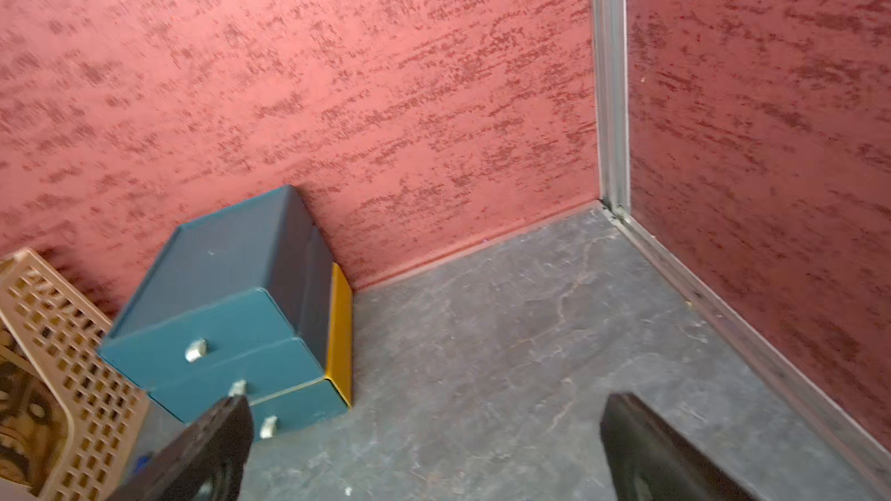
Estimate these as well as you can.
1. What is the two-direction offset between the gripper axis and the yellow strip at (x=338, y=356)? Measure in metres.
Left 0.111 m, then down 0.309 m.
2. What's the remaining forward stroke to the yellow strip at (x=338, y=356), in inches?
12.0 in.
